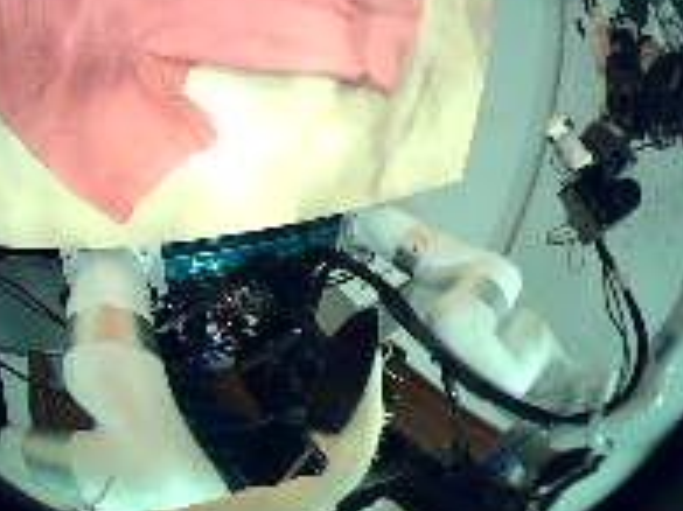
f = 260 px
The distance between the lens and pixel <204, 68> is 186 millimeters.
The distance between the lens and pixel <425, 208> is 1359 millimeters.
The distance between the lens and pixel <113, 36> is 114 millimeters.
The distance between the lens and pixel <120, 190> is 205 millimeters.
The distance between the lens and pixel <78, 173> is 171 millimeters.
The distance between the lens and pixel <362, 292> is 1325 millimeters.
